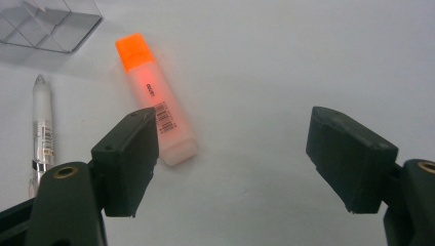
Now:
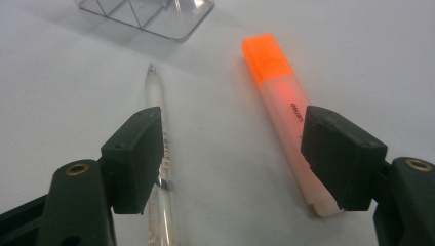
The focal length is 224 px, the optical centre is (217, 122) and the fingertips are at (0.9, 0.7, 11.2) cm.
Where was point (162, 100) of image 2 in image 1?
[50, 103]
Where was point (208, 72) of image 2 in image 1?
[93, 74]
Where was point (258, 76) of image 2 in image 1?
[125, 68]
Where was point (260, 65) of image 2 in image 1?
[126, 59]
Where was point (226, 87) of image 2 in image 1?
[107, 83]
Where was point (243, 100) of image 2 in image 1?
[120, 91]
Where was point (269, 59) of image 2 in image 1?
[134, 53]
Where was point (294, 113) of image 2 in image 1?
[149, 90]
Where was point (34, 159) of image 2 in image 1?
out of view
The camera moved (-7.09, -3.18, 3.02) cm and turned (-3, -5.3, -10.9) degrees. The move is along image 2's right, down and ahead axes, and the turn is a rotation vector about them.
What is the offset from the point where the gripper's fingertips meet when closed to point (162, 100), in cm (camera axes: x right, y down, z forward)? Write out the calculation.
In image 1: (50, 103)
Lens distortion: small
With the camera's turn undone = (50, 103) rotated by (3, 5.3, 10.9) degrees = (86, 65)
Disparity in x = 86 - 162 = -76 px
Pixels from centre = 86 - 217 = -131 px
Depth = (focal length · move right - pixels from centre · move ahead) / disparity = (224 · (-7.09) - (-131) · 3.02) / (-76) = (-1588.16 - (-395.62)) / (-76) = -1192.54 / (-76) = 15.7 cm
Right of the camera = (x - centre x) · depth / focal length = (162 - 217) · 15.7 / 224 = -3.9 cm
Down from the camera = (y - centre y) · depth / focal length = (100 - 122) · 15.7 / 224 = -1.5 cm
Offset = (right, down, depth) - fingertips = (-3.9, -1.5, 15.7) - (0.9, 0.7, 11.2) = (-4.8, -2.2, 4.5) cm
Between the fingers? no
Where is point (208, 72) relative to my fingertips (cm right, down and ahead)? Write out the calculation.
In image 1: (93, 74)
Lens distortion: small
With the camera's turn undone = (93, 74) rotated by (3, 5.3, 10.9) degrees = (129, 44)
Disparity in x = 129 - 208 = -79 px
Pixels from centre = 129 - 217 = -88 px
Depth = (focal length · move right - pixels from centre · move ahead) / disparity = (224 · (-7.09) - (-88) · 3.02) / (-79) = (-1588.16 - (-265.76)) / (-79) = -1322.4 / (-79) = 16.7 cm
Right of the camera = (x - centre x) · depth / focal length = (208 - 217) · 16.7 / 224 = -0.7 cm
Down from the camera = (y - centre y) · depth / focal length = (72 - 122) · 16.7 / 224 = -3.7 cm
Offset = (right, down, depth) - fingertips = (-0.7, -3.7, 16.7) - (0.9, 0.7, 11.2) = (-1.6, -4.4, 5.5) cm
Between the fingers? no
